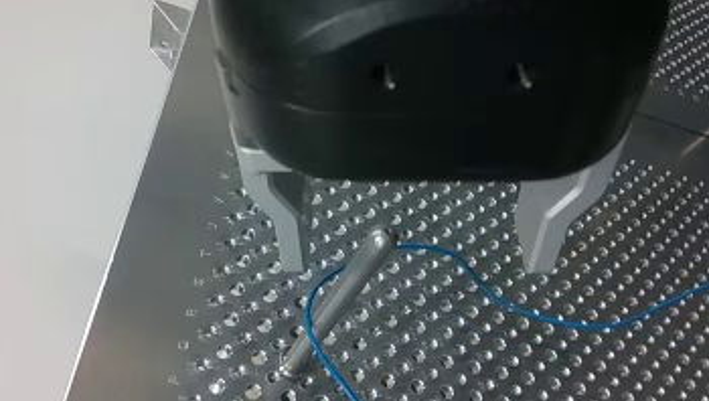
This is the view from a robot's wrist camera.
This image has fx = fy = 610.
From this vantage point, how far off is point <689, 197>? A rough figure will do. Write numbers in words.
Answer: fifty-seven centimetres
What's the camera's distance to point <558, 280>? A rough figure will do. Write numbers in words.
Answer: forty-six centimetres
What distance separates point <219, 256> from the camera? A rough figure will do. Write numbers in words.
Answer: thirty-eight centimetres
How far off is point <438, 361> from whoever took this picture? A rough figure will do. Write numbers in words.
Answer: thirty-nine centimetres
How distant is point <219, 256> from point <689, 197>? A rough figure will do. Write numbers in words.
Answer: forty-four centimetres
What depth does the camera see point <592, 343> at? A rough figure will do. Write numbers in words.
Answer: forty-four centimetres
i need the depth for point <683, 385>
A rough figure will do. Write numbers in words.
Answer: forty-four centimetres
